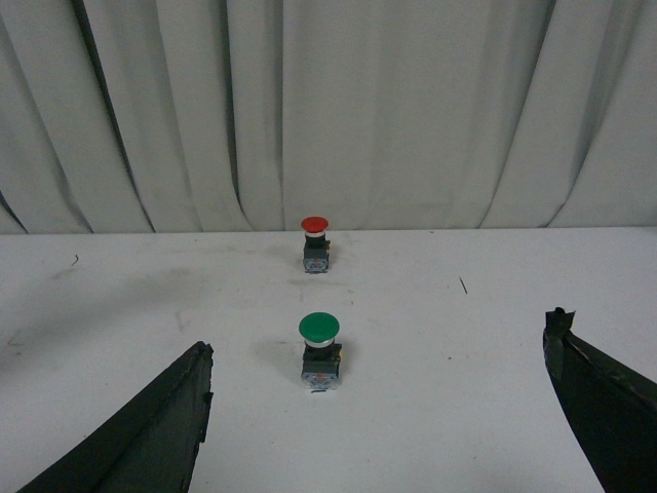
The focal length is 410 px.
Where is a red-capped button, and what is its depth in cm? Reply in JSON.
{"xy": [315, 225], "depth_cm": 56.4}
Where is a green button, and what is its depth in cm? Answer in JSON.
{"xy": [318, 328], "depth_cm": 38.3}
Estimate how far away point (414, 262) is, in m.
0.618
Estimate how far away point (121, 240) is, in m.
0.691
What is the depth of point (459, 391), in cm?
41.2
